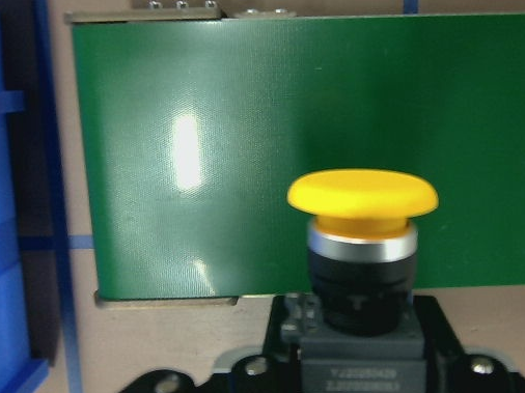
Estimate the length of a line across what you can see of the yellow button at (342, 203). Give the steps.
Physical size ≈ 4.6 cm
Edges: (289, 203), (437, 203)
Size in the image = 437 - 289 = 148 px
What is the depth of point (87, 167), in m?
0.258
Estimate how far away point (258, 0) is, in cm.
31.3
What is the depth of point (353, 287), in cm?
13.0
